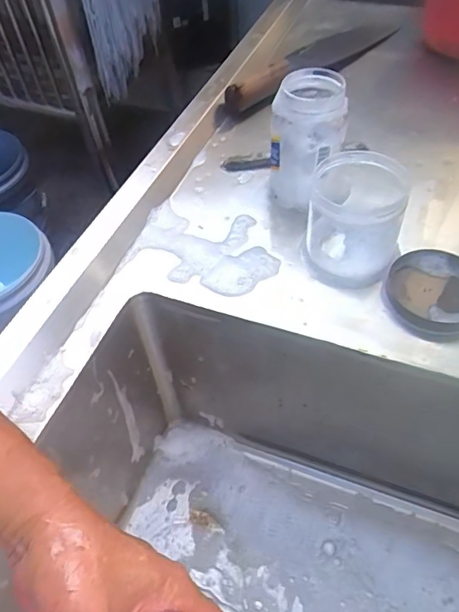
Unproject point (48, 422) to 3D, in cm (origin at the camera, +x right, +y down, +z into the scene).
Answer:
(-14.9, 9.6, 40.3)

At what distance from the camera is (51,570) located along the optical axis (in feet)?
0.852

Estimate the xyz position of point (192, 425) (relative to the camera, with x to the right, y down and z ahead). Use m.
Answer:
(-0.050, 0.161, 0.657)

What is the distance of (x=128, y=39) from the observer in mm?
1321

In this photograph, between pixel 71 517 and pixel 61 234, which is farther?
pixel 61 234

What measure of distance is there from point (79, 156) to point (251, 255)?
4.359 feet

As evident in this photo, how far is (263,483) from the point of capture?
0.614 m

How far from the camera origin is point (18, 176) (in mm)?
1331

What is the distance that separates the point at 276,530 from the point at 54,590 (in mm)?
380

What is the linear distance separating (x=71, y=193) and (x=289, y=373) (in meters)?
1.450

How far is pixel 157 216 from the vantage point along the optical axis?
532mm

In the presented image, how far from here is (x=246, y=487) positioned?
2.010 ft

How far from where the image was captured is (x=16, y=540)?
282 millimetres

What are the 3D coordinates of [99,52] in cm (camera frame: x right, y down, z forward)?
(-35.2, -68.6, 132.2)

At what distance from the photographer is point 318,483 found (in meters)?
0.607

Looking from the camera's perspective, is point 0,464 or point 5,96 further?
point 5,96

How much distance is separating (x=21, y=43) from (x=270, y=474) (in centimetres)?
139.8

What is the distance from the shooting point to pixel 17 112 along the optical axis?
5.303 feet

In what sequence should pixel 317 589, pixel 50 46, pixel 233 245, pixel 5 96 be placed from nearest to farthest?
1. pixel 233 245
2. pixel 317 589
3. pixel 50 46
4. pixel 5 96

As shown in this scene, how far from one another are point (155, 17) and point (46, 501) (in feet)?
4.904

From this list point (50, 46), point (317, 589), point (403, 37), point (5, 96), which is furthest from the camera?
point (5, 96)

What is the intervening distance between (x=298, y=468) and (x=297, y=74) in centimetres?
45.6

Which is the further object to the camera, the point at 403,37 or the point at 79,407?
the point at 403,37
